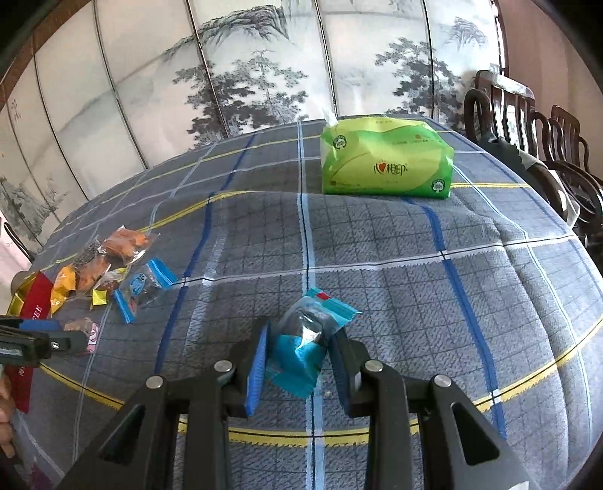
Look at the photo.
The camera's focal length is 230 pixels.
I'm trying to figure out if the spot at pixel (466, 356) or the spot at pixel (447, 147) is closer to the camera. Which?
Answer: The spot at pixel (466, 356)
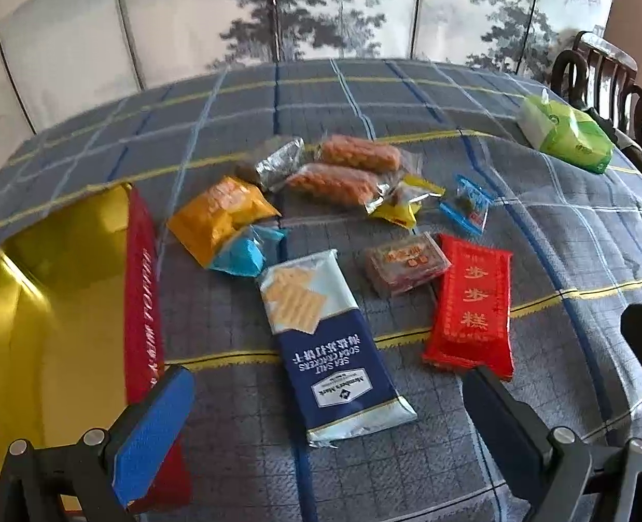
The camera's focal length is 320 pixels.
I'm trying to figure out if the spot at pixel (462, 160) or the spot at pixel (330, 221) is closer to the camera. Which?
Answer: The spot at pixel (330, 221)
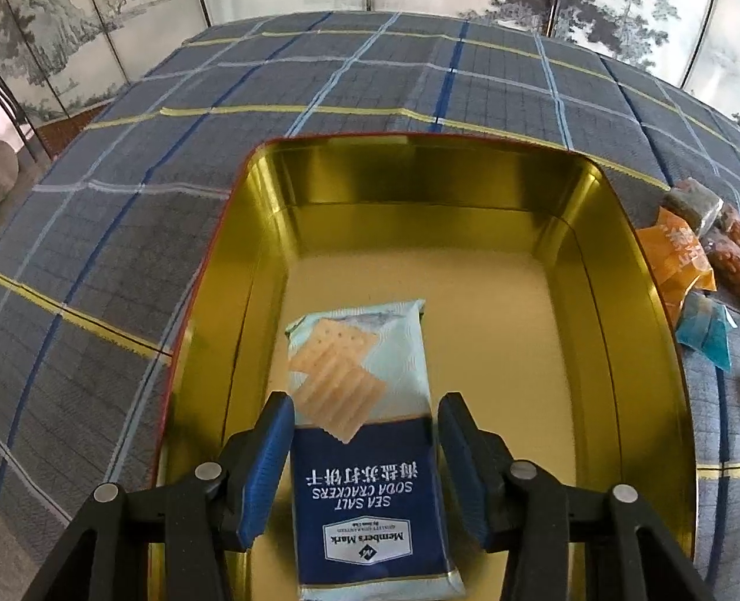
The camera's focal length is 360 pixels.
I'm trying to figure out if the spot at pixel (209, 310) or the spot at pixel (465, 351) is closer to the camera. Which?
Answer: The spot at pixel (209, 310)
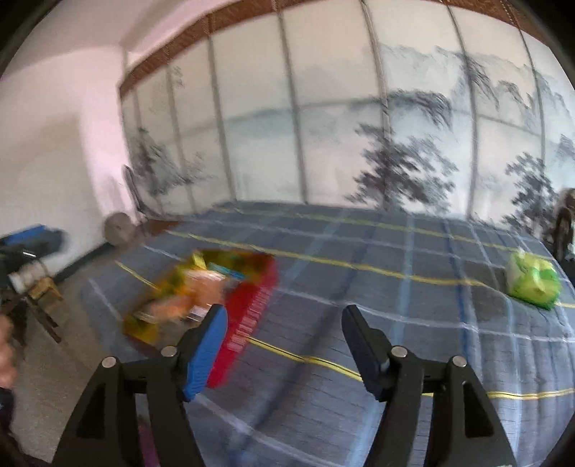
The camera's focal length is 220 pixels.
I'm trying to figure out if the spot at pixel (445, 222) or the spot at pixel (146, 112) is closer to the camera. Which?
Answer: The spot at pixel (445, 222)
